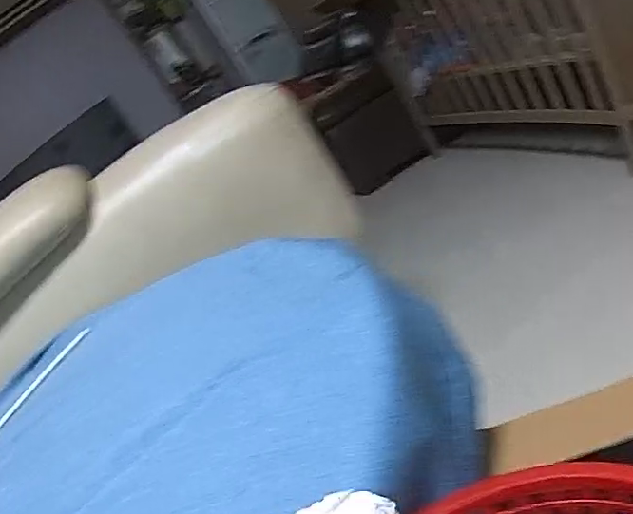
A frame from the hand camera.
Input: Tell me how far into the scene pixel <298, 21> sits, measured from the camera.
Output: 14.1 feet
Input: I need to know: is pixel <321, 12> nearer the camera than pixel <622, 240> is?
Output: no
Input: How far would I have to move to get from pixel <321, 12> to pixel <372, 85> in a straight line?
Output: 1.4 feet
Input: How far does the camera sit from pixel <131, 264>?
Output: 3.0 feet
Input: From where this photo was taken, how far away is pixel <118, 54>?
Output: 14.9 feet
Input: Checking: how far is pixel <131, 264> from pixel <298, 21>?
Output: 12.7 feet
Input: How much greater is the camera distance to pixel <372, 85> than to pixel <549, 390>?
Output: 5.3 feet
